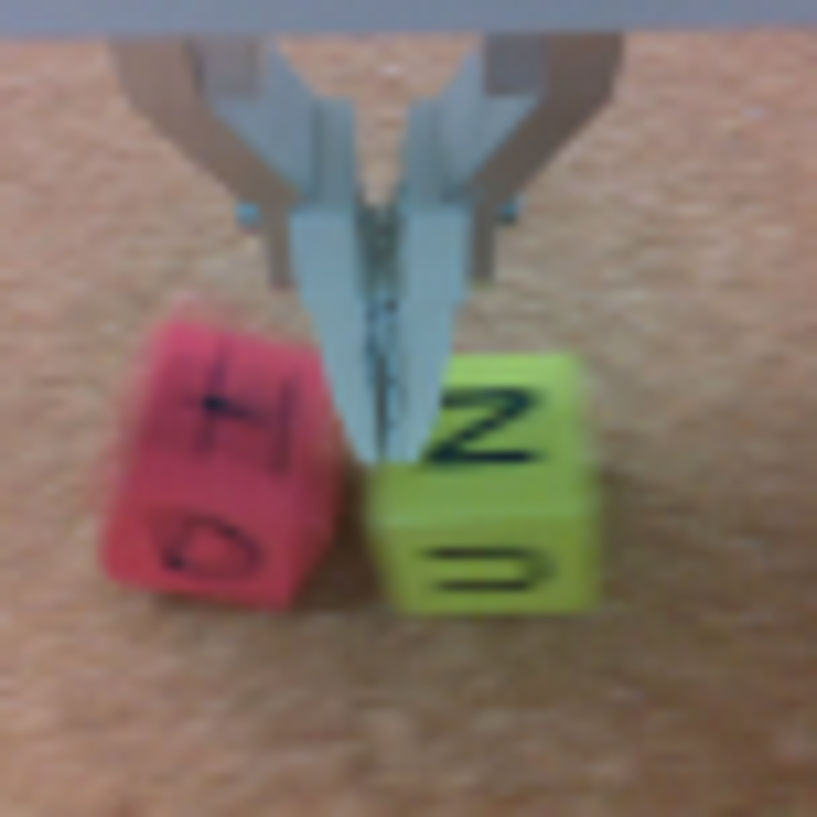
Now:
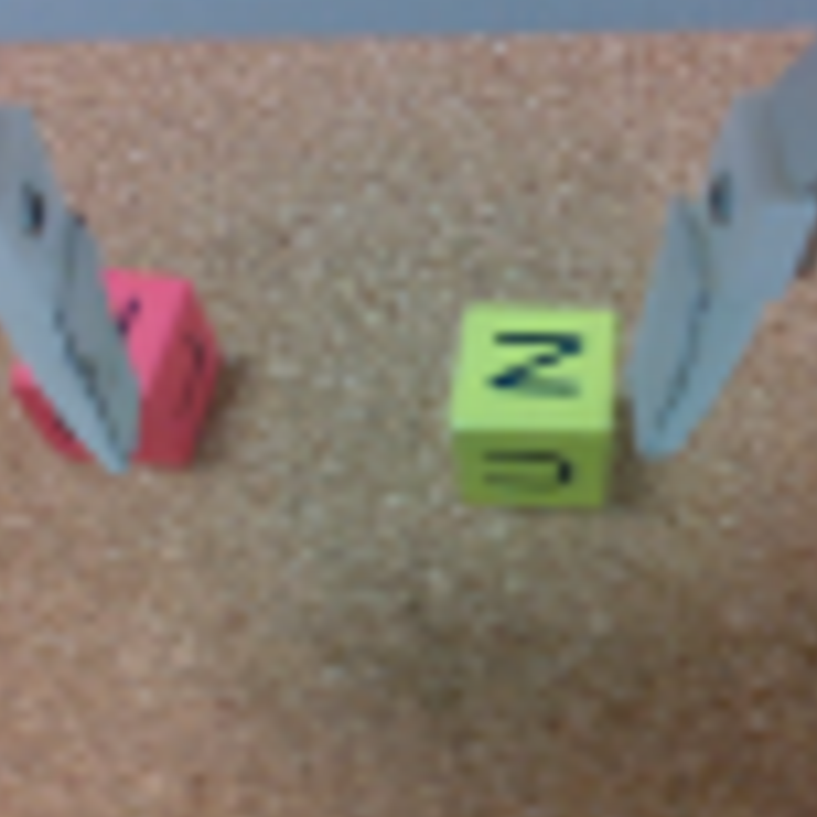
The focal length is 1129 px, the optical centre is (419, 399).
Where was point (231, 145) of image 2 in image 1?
[87, 196]
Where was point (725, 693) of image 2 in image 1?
out of view
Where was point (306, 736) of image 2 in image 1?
out of view
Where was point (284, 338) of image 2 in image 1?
hidden
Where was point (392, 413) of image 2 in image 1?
hidden
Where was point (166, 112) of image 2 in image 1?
[8, 164]
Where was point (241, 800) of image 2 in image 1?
out of view
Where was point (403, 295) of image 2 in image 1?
hidden
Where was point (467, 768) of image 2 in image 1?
out of view
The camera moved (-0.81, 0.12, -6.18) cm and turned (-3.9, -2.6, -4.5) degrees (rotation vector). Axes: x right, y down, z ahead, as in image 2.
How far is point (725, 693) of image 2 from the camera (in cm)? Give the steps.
In image 1: out of view, so can't triangulate
Depth ≈ 24.2 cm
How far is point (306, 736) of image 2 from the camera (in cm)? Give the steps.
In image 1: out of view, so can't triangulate
Depth ≈ 24.6 cm
